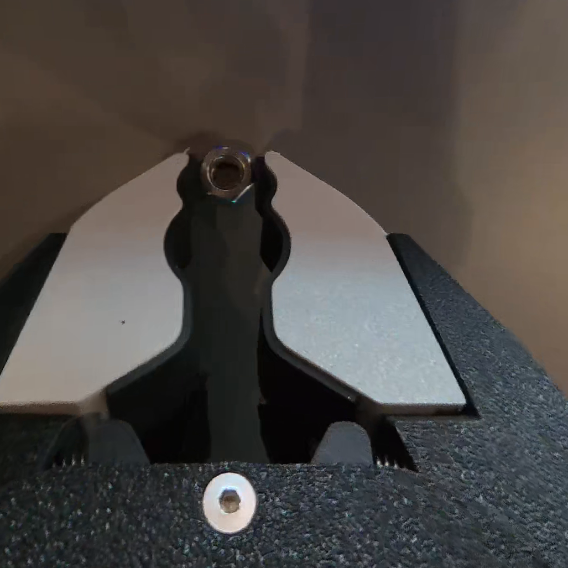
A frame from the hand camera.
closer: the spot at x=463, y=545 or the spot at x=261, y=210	spot at x=463, y=545
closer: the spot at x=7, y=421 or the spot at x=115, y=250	spot at x=7, y=421
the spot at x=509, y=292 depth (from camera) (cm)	15.2
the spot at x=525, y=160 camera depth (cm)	15.2
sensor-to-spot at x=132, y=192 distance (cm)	10.0
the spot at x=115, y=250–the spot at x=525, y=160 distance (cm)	13.5
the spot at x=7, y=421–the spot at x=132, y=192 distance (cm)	5.6
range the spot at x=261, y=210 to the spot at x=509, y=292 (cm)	8.4
